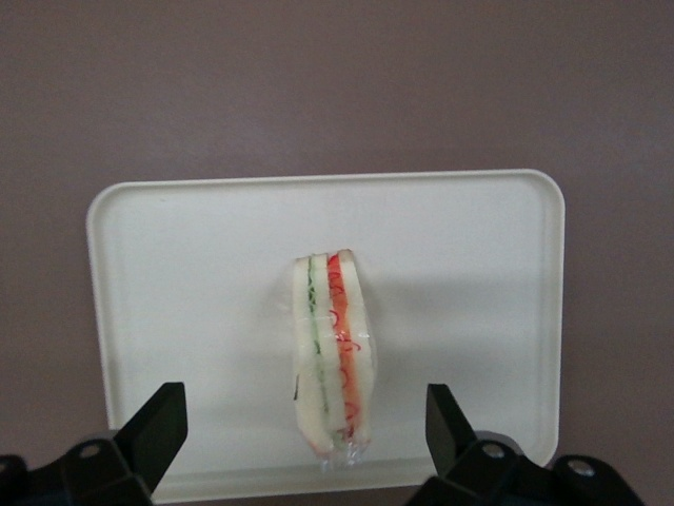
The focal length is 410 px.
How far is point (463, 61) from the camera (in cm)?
31.7
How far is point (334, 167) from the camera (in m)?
0.32
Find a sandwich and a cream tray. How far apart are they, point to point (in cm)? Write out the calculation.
Sandwich: at (332, 353), depth ≈ 26.6 cm
Cream tray: at (190, 274), depth ≈ 32.1 cm
Gap across the image ≈ 12.3 cm
Depth gap = 32.1 − 26.6 = 5.5 cm
Total distance = √(gap across the image² + depth gap²) = √(12.3² + 5.5²) = 13.5 cm
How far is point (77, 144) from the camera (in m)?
0.31
